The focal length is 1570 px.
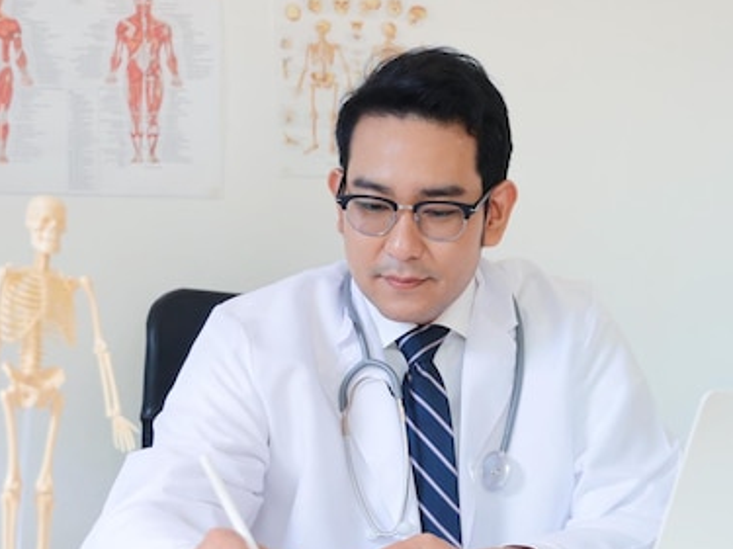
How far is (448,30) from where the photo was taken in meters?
3.10

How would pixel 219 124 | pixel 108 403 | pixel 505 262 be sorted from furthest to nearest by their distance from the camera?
pixel 219 124 → pixel 505 262 → pixel 108 403

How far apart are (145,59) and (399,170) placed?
952 millimetres

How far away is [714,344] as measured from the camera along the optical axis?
3.18 m

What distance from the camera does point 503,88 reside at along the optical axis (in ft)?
10.2

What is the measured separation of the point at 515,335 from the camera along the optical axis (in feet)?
7.70

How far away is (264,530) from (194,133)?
1.03 m

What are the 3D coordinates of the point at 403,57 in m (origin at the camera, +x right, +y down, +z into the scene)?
(0.05, -0.32, 2.32)

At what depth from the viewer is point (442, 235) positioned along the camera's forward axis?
2.21 meters

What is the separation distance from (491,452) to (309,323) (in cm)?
33

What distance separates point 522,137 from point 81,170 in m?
0.86

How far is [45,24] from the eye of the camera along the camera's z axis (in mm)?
2938

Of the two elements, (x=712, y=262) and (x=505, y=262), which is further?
(x=712, y=262)

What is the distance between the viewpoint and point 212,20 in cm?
300

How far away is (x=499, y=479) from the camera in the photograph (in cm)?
219

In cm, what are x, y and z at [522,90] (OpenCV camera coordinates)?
(31, -36, 312)

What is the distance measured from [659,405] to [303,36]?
1021 mm

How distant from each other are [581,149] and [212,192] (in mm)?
745

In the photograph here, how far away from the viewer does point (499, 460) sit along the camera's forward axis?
219cm

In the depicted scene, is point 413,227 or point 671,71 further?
point 671,71

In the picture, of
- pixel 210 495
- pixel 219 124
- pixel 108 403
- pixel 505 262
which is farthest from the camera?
pixel 219 124

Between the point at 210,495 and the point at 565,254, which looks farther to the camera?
the point at 565,254

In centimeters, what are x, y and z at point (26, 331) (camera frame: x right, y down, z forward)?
(-30, 5, 139)
